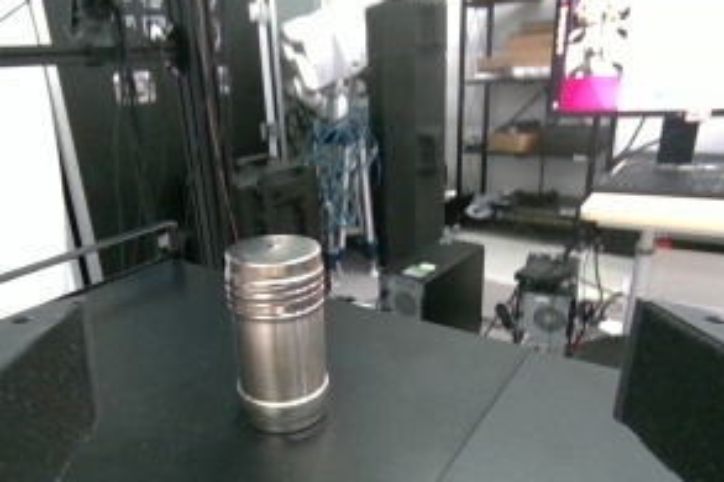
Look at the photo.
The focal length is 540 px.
1. For a 2 in opening, is the ribbed silver metal canister located at (x=275, y=270) narrow enough? Return JSON.
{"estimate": true}
2. How much distance separates the camera from the ribbed silver metal canister located at (x=275, y=270)? Report lengths in inches. Return JSON.
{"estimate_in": 8.2}
3. Give me the longest visible dimension of the ribbed silver metal canister located at (x=275, y=270). Report lengths in inches. Return JSON.
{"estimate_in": 3.3}
